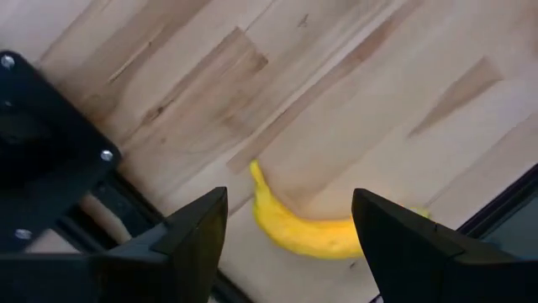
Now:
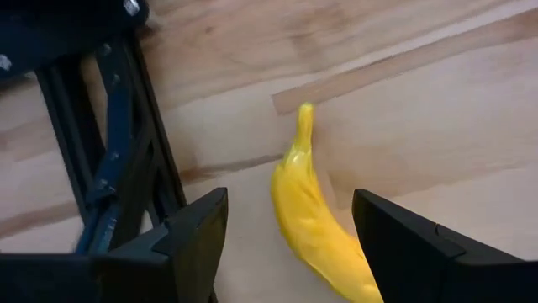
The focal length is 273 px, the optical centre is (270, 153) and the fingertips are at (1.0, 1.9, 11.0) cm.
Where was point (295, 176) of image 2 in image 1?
[267, 211]
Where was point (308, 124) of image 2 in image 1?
[258, 174]
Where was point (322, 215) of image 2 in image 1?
[291, 222]
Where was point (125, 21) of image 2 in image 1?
[105, 165]
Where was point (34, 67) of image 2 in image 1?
[49, 225]
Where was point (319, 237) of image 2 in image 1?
[296, 237]
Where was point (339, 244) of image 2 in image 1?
[309, 234]
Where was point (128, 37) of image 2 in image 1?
[111, 174]
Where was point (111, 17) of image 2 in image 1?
[93, 167]
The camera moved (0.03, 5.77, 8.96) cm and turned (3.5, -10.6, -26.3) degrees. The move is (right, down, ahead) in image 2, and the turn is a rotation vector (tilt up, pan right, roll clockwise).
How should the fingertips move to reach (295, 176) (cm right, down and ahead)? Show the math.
Same point in image 1: (267, 211)
Lens distortion: small
Without the rotation = (267, 211) rotated by (-3.5, 10.6, 26.3) degrees = (287, 233)
Parallax in y = 233 − 176 = 57 px
Pixels from centre = 233 − 153 = 80 px
Depth = (focal length × move down − pixels from centre × move ahead) / parallax = (273 × 5.77 − 80 × 8.96) / 57 = (1575.21 − 716.8) / 57 = 858.41 / 57 = 15.1 cm
Right of the camera = (x − centre x) × depth / focal length = (295 − 270) × 15.1 / 273 = 1.4 cm
Down from the camera = (y − centre y) × depth / focal length = (176 − 153) × 15.1 / 273 = 1.3 cm
From the fingertips = (right, down, depth) − fingertips = (1.4, 1.3, 15.1) − (1.0, 1.9, 11.0) = (0.4, -0.6, 4.1) cm
If I closed now, would that point be between the fingertips? no
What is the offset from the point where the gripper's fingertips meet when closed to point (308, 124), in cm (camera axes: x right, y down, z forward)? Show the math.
Same point in image 1: (258, 174)
Lens distortion: small
Without the rotation = (258, 174) rotated by (-3.5, 10.6, 26.3) degrees = (295, 194)
Parallax in y = 194 − 124 = 70 px
Pixels from centre = 194 − 153 = 41 px
Depth = (focal length × move down − pixels from centre × move ahead) / parallax = (273 × 5.77 − 41 × 8.96) / 70 = (1575.21 − 367.36) / 70 = 1207.85 / 70 = 17.3 cm
Right of the camera = (x − centre x) × depth / focal length = (308 − 270) × 17.3 / 273 = 2.4 cm
Down from the camera = (y − centre y) × depth / focal length = (124 − 153) × 17.3 / 273 = -1.8 cm
From the fingertips = (right, down, depth) − fingertips = (2.4, -1.8, 17.3) − (1.0, 1.9, 11.0) = (1.4, -3.7, 6.3) cm
If I closed now, would that point be between the fingertips? no
